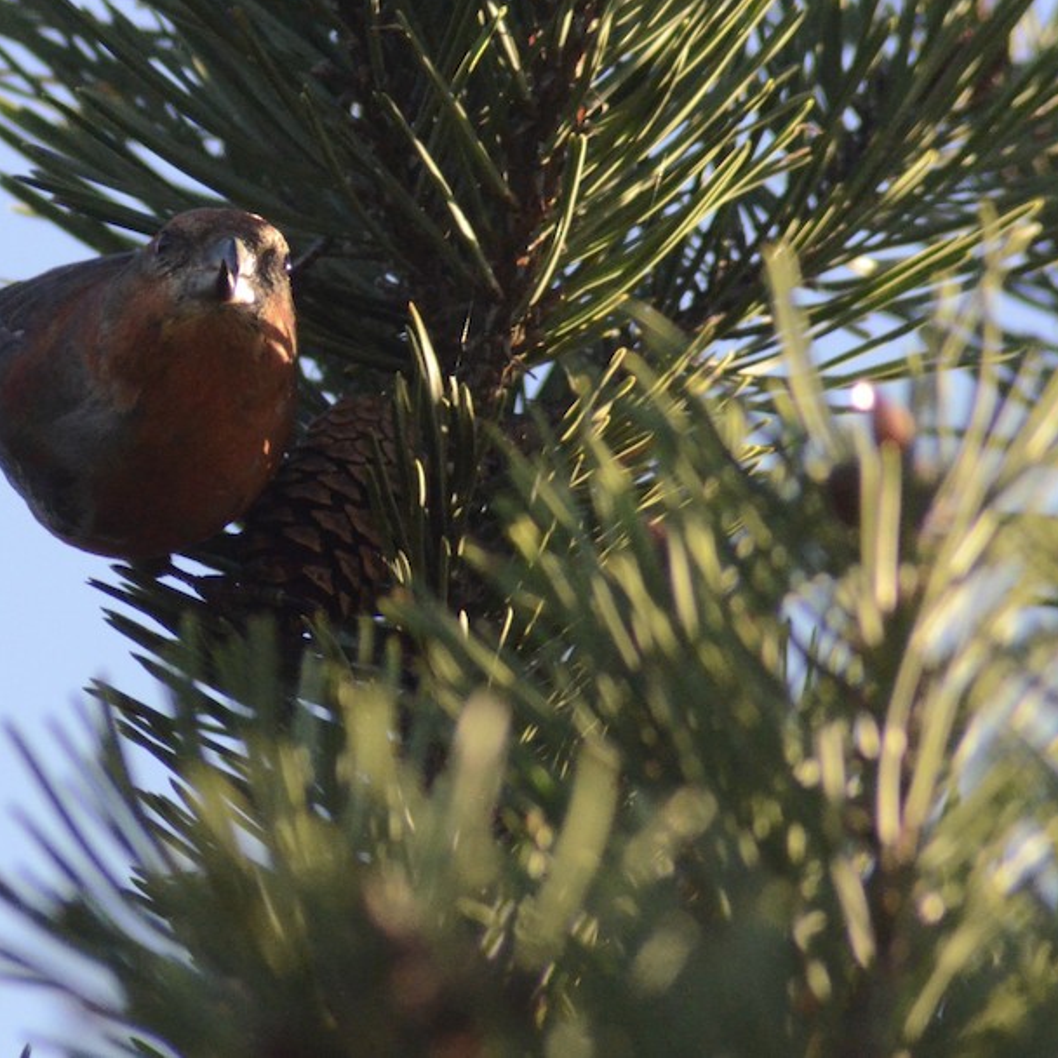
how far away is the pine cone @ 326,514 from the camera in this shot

Somewhere near 63.2 centimetres.

